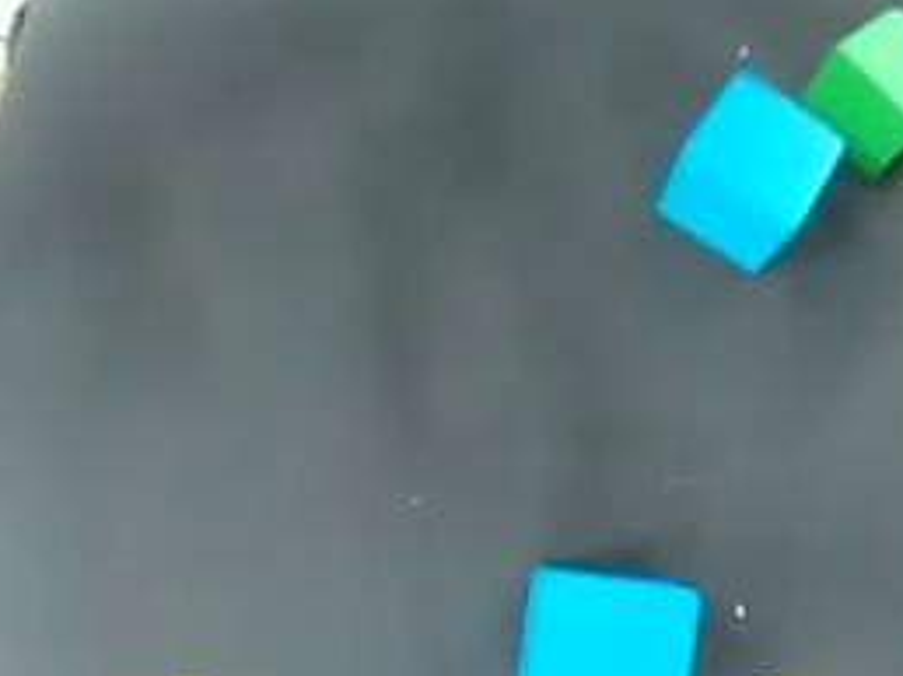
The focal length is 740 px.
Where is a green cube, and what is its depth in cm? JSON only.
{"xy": [887, 82], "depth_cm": 14.8}
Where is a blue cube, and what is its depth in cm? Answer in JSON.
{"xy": [607, 656], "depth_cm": 12.9}
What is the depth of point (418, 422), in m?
0.164
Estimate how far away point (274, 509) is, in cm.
16.2
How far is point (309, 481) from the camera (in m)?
0.162
